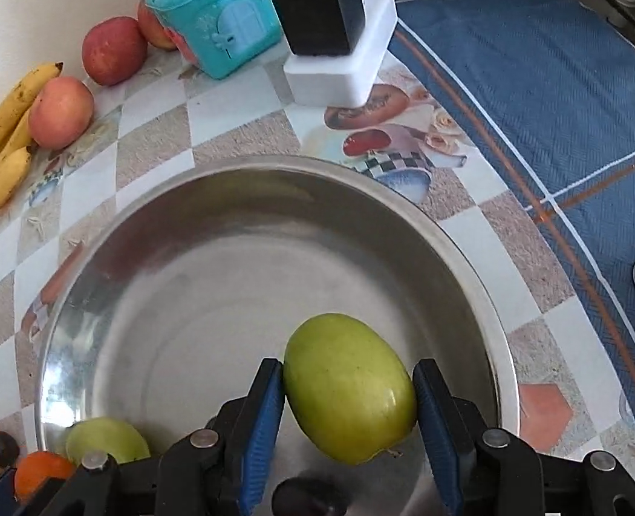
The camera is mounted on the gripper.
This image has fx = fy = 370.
**distance camera the spot at pixel (x=272, y=250)
A. 3.3 inches
B. 0.7 inches
C. 7.1 inches
D. 1.5 inches**
C.

**Report the depth value at the green apple at (x=353, y=391).
A. 2.4 inches
B. 4.0 inches**
B.

**Give me the difference in range between the bowl at (x=286, y=167) and the spot at pixel (x=401, y=489), the first being farther.
A. 1.5 inches
B. 0.8 inches**
A.

**Of the plum at (x=309, y=509) and the spot at pixel (x=512, y=79), which is a longer way from the camera?
A. the spot at pixel (x=512, y=79)
B. the plum at (x=309, y=509)**
A.

**From this vantage point, how far off is the spot at pixel (x=364, y=355)?
A. 4.3 inches
B. 1.1 inches
C. 2.2 inches**
A.

**How far away from the viewer does the spot at pixel (x=561, y=369) sit?
A. 23.9 inches
B. 10.9 inches
C. 5.0 inches**
C.

